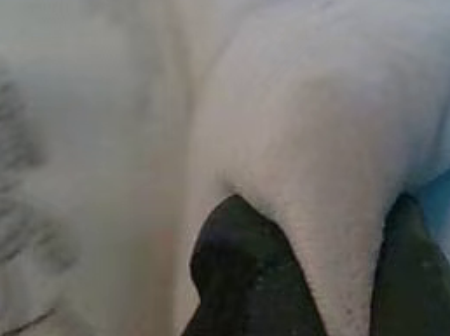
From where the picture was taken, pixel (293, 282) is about 7 cm away.
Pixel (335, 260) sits 7 cm from the camera.
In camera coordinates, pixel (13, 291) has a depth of 19 cm.
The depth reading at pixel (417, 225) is 8 cm.
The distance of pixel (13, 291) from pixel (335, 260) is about 14 cm.
